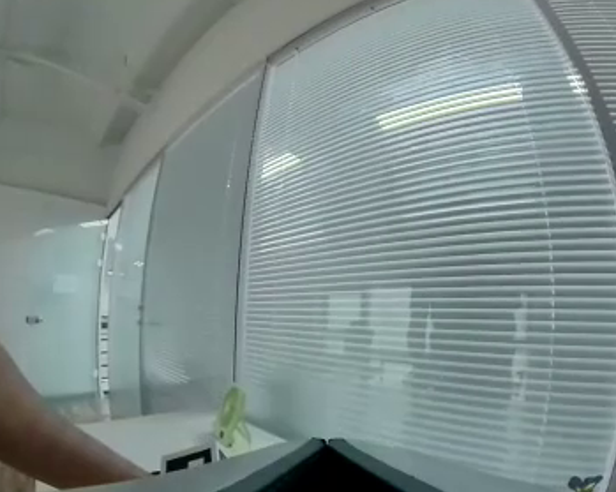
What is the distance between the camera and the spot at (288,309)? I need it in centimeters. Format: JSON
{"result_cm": 74.2}
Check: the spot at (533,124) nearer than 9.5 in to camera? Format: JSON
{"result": false}
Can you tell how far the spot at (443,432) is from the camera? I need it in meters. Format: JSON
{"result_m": 0.412}
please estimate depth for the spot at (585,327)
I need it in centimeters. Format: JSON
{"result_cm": 30.9}
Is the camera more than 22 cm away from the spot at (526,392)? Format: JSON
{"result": true}
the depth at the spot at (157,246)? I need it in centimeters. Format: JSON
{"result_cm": 145.3}
